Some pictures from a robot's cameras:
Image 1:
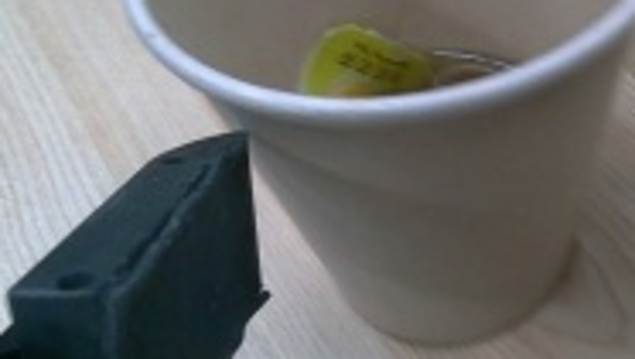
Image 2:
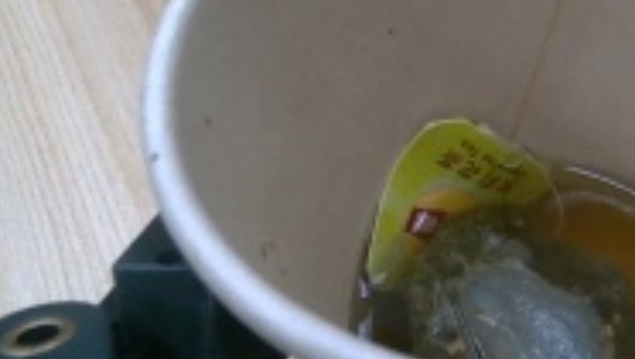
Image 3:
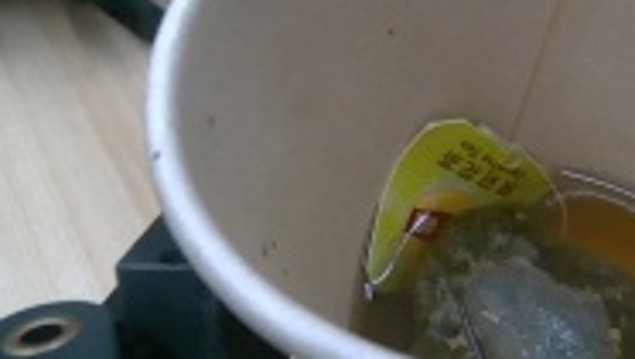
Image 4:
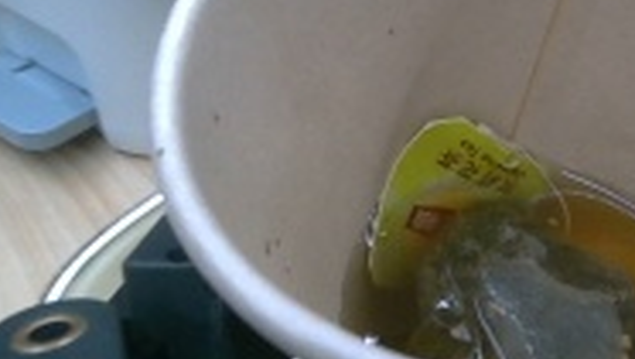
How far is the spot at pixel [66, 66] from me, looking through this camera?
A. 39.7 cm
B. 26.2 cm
A

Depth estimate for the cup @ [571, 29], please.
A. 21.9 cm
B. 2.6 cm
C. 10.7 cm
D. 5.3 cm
C

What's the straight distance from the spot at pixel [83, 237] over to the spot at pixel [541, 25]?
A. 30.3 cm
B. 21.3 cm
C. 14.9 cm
A

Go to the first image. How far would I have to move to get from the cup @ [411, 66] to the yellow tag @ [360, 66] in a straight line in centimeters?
1.1 cm

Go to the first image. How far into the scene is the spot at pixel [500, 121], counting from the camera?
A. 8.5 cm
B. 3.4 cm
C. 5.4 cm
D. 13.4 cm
A

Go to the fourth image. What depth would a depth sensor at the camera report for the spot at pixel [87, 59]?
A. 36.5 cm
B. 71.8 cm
A

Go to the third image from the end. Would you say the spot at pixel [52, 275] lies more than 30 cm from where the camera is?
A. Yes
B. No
B

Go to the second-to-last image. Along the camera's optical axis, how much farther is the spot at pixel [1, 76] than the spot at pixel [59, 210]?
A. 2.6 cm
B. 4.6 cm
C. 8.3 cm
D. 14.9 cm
C

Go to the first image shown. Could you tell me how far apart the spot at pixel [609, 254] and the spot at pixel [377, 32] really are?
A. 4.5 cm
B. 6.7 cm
B

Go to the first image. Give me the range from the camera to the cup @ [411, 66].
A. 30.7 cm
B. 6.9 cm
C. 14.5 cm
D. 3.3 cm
C

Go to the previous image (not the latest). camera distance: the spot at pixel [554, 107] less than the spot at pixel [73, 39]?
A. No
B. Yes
B

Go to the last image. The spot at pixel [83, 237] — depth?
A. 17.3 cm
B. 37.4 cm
B

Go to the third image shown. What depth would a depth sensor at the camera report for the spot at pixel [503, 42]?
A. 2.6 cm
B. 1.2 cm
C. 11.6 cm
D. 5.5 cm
C

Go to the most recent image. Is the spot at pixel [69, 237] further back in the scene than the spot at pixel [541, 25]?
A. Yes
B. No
A

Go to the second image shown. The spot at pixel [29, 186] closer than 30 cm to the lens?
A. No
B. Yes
B

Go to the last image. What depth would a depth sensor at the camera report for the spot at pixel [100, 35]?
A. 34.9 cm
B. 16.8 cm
A

